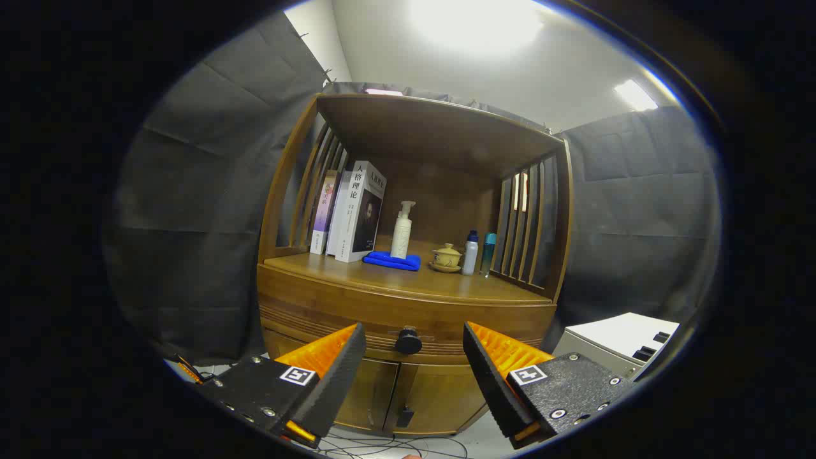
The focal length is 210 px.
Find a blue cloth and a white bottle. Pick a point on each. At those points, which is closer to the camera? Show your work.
Blue cloth: at (380, 259), depth ≈ 48.0 cm
White bottle: at (403, 224), depth ≈ 53.1 cm
Depths: 48.0 < 53.1
Closer: blue cloth
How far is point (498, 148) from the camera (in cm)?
43.7
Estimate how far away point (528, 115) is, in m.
1.046
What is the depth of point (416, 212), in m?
0.639
